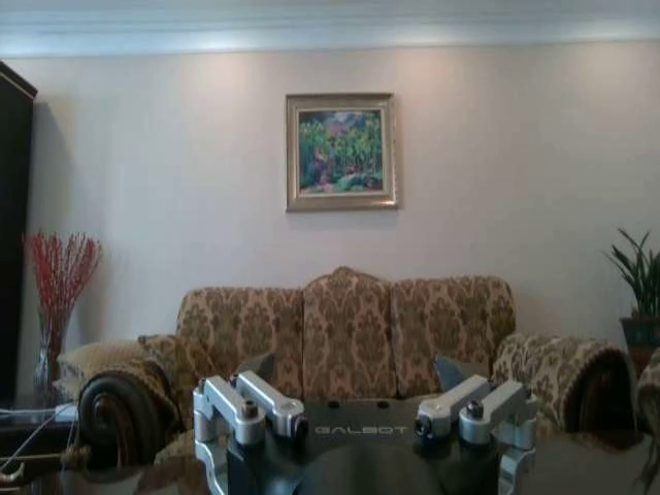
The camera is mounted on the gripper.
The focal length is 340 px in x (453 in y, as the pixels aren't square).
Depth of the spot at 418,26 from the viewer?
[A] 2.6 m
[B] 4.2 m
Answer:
[A] 2.6 m
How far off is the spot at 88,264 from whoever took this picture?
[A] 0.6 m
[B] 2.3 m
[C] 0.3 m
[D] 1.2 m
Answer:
[B] 2.3 m
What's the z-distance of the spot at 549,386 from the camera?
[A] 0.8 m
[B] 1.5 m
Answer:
[B] 1.5 m
